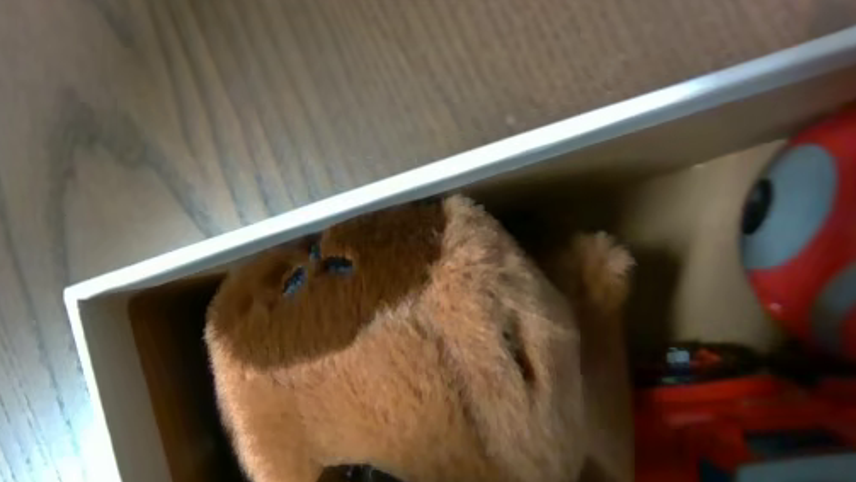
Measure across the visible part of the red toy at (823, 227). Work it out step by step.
Real size ≈ 4.8 cm
Endpoints: (823, 121), (823, 350)
Size in the image = 350 - 121 = 229 px
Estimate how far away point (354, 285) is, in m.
0.097
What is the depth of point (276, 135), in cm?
18.5
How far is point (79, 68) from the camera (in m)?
0.197
